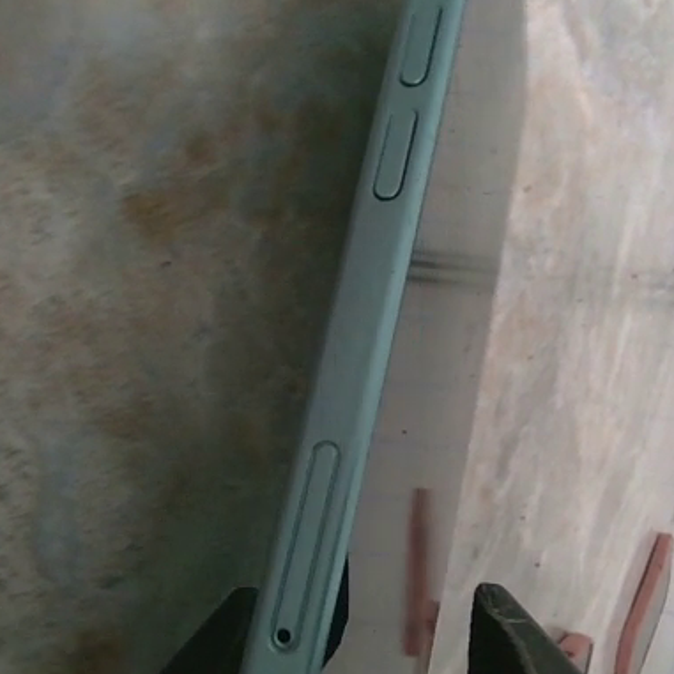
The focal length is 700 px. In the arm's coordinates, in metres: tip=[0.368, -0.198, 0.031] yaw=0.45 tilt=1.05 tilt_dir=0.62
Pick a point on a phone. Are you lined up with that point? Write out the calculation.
Phone: pixel (363, 400)
Going straight down, the gripper lands at: (240, 576)
Gap right in the image ≈ -0.010 m, ignoring height (the point only appears right of the landing spot because of the viewpoint)
Gap up in the image ≈ 0.037 m
Image right, in the arm's axes = (cos(yaw), sin(yaw)) = (cos(0.45), sin(0.45)) = (0.900, 0.435)
Image up, in the arm's axes = (-sin(yaw), cos(yaw)) = (-0.435, 0.900)
Move = gap right × image right + gap up × image up = -0.010 × (0.900, 0.435) + 0.037 × (-0.435, 0.900) = (-0.025, 0.029) m
Target = tip + move = (0.368, -0.198) + (-0.025, 0.029) = (0.343, -0.169) m
Distance to move = √((-0.025)² + 0.029²) = 0.038 m
Lined up (within 0.02 m)? 0.038 ≥ 0.02, so no
